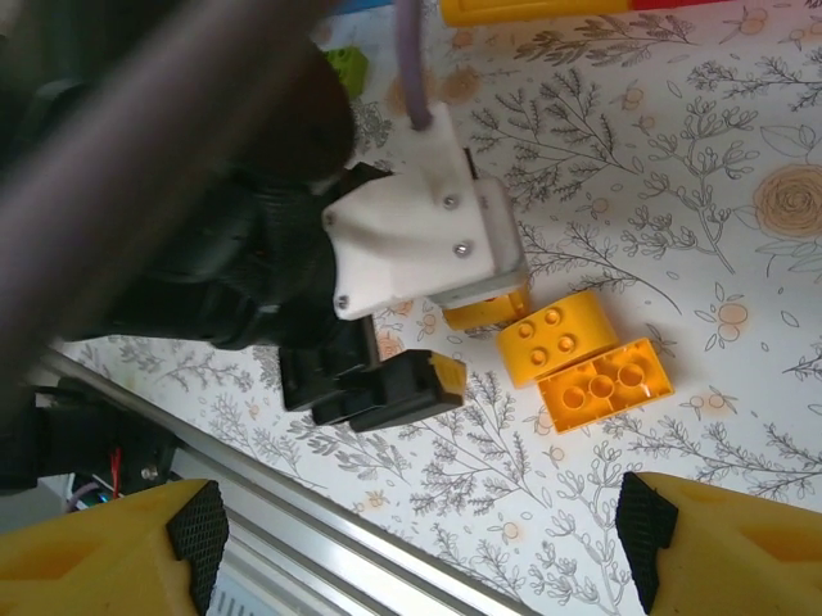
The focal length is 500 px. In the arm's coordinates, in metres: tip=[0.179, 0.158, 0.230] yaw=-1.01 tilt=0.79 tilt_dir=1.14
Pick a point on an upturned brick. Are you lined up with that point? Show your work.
Upturned brick: at (604, 383)
Where the gripper would land if lowered straight down: (604, 435)
Gap right in the picture ≈ 0.005 m
Gap up in the picture ≈ 0.028 m
Picture right, in the arm's axes = (cos(yaw), sin(yaw)) = (cos(-1.01), sin(-1.01)) = (0.532, -0.847)
Picture up, in the arm's axes = (-sin(yaw), cos(yaw)) = (0.847, 0.532)
Move = gap right · picture right + gap up · picture up = 0.005 · (0.532, -0.847) + 0.028 · (0.847, 0.532) = (0.026, 0.011) m
Goal = tip + move = (0.179, 0.158) + (0.026, 0.011) = (0.205, 0.169) m
Distance to move = √(0.026² + 0.011²) = 0.028 m
Lined up (within 0.02 m)? 0.028 ≥ 0.02, so no
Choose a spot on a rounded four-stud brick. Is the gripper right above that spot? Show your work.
Rounded four-stud brick: at (559, 336)
Where the gripper would land if lowered straight down: (604, 435)
Gap right in the picture ≈ -0.013 m
Gap up in the picture ≈ 0.052 m
Picture right, in the arm's axes = (cos(yaw), sin(yaw)) = (cos(-1.01), sin(-1.01)) = (0.532, -0.847)
Picture up, in the arm's axes = (-sin(yaw), cos(yaw)) = (0.847, 0.532)
Move = gap right · picture right + gap up · picture up = -0.013 · (0.532, -0.847) + 0.052 · (0.847, 0.532) = (0.037, 0.039) m
Goal = tip + move = (0.179, 0.158) + (0.037, 0.039) = (0.216, 0.197) m
Distance to move = √(0.037² + 0.039²) = 0.054 m
Lined up (within 0.02 m)? 0.054 ≥ 0.02, so no
